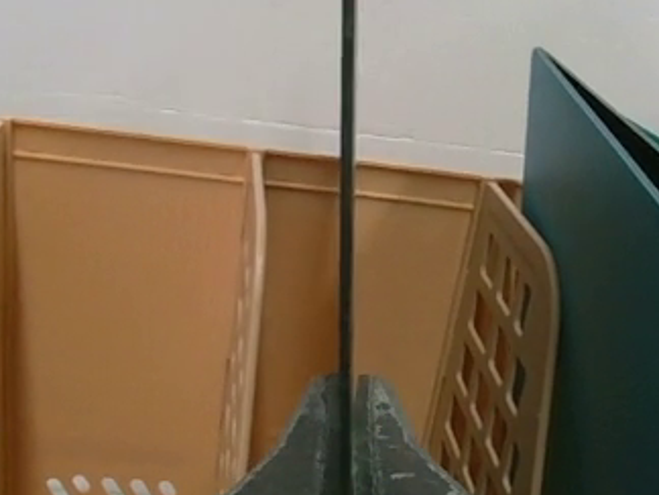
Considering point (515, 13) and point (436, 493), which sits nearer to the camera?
point (436, 493)

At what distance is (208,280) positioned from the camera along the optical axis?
1.064 feet

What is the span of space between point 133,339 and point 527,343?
0.153 meters

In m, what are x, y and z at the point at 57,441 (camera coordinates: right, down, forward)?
(-0.104, 0.075, 0.339)

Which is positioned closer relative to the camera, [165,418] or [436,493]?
[436,493]

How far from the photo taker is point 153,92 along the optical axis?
0.480 meters

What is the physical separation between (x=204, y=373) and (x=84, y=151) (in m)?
0.095

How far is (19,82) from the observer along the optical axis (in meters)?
0.470

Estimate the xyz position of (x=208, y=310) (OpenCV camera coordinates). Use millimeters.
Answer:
(-45, 24, 329)

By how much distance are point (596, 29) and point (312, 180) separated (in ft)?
0.861

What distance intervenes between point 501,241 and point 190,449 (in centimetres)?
15.3

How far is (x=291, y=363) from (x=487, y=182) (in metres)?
0.099

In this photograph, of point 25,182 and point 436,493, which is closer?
point 436,493

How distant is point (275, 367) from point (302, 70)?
0.686 ft

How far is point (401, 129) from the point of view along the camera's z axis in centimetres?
50.2

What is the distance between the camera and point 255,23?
472mm

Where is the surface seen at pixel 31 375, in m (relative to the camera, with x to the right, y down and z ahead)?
(-0.110, 0.048, 0.326)

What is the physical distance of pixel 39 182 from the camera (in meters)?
0.302

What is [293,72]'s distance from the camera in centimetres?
48.3

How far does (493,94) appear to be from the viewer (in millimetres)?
500

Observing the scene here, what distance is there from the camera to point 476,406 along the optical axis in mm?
290

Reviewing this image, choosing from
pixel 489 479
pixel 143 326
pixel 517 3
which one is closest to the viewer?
pixel 489 479

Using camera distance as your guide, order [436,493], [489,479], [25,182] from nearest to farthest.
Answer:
[436,493]
[489,479]
[25,182]
